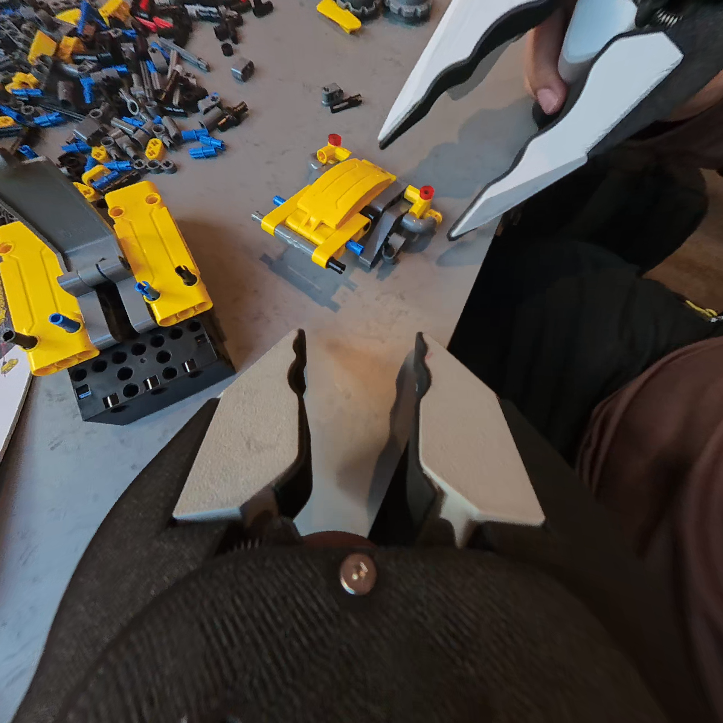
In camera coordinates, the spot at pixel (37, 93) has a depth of 19.2 cm.
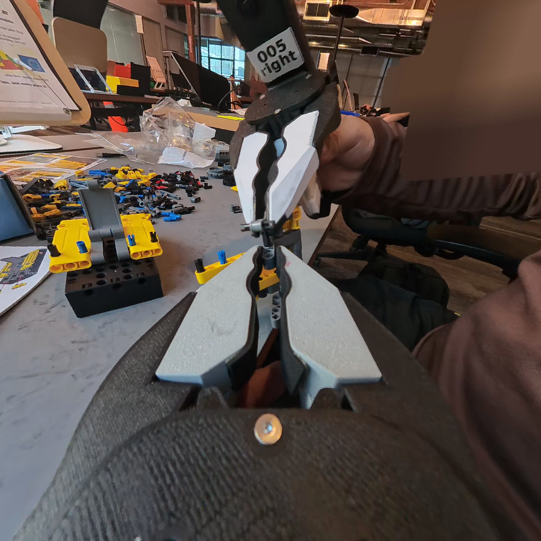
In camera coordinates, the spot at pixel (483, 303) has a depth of 23.1 cm.
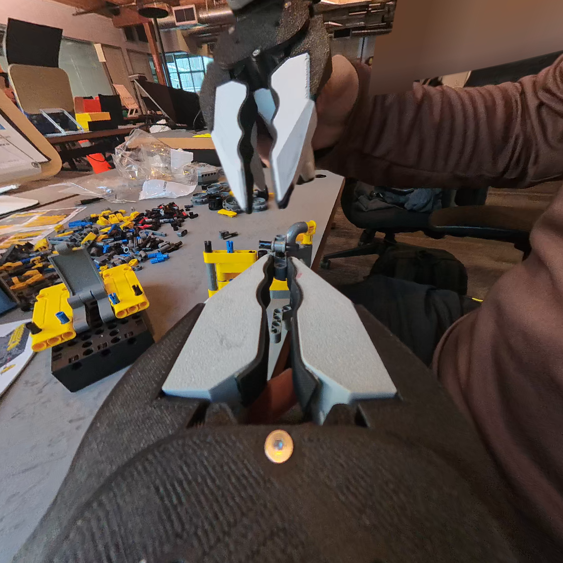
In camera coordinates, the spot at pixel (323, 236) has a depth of 34.1 cm.
